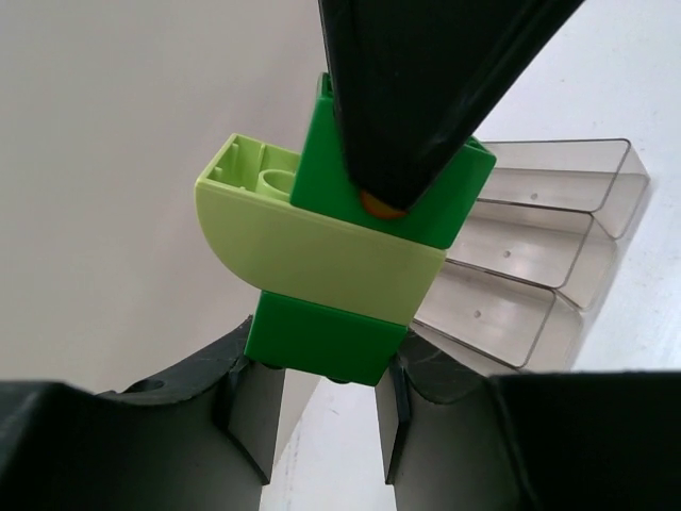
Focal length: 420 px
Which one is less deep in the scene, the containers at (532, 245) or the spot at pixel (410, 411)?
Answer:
The spot at pixel (410, 411).
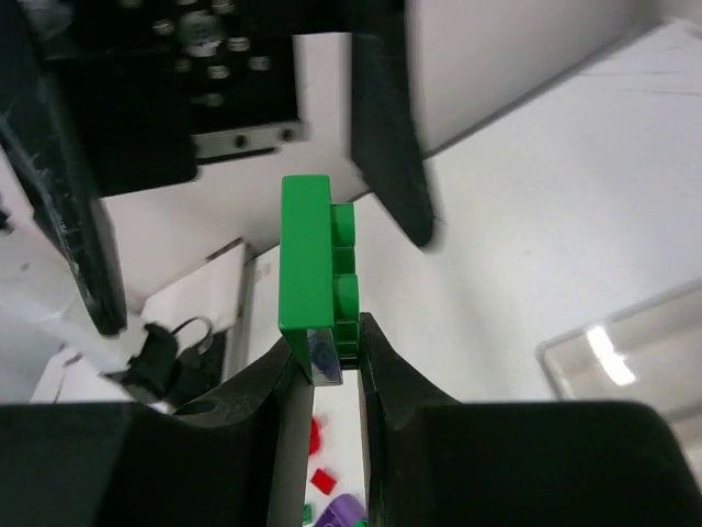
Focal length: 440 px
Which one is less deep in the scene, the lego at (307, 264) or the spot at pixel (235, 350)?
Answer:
The lego at (307, 264).
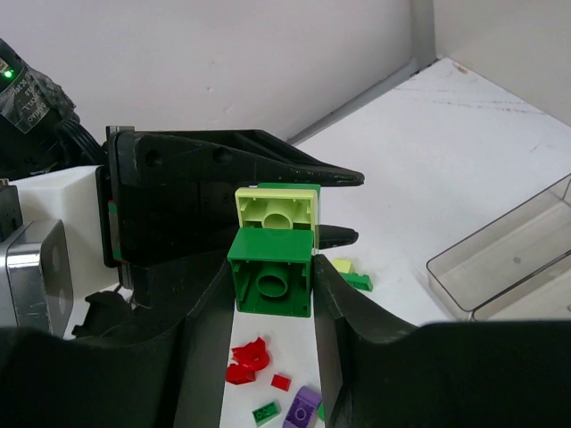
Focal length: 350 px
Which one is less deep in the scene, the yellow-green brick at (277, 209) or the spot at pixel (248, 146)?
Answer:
The yellow-green brick at (277, 209).
